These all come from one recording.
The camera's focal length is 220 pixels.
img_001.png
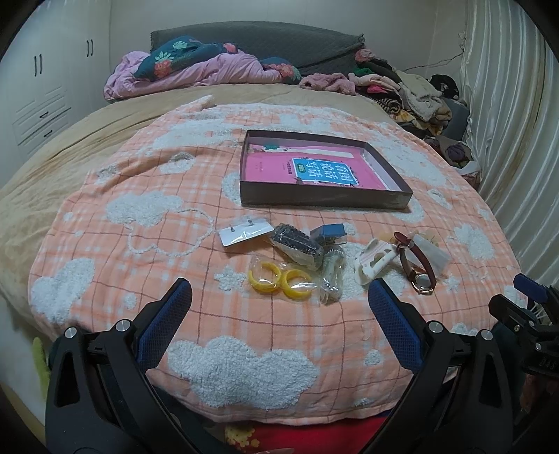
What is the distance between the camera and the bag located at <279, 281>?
Approximately 0.229 meters.

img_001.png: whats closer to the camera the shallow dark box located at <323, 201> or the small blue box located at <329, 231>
The small blue box sits closer.

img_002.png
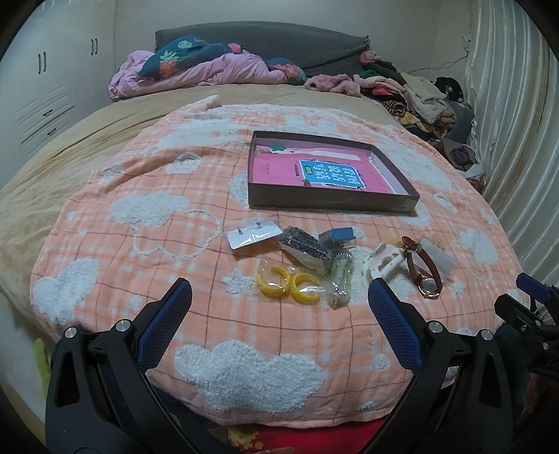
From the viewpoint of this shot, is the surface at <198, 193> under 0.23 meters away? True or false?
false

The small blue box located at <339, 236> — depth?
Approximately 0.239 meters.

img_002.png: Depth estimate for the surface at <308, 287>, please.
I'd estimate 0.234 meters.

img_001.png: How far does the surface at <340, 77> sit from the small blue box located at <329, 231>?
About 1.722 meters, straight-line.

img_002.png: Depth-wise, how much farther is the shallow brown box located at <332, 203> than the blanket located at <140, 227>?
It's 0.060 meters deeper.

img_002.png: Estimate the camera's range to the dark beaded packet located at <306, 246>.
Roughly 0.241 meters from the viewpoint.

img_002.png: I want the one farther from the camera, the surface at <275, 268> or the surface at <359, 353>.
It would be the surface at <275, 268>.

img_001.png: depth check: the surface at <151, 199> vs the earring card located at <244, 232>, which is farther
The farther one is the surface at <151, 199>.

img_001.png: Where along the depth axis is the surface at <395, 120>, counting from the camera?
Looks like 1.419 meters.

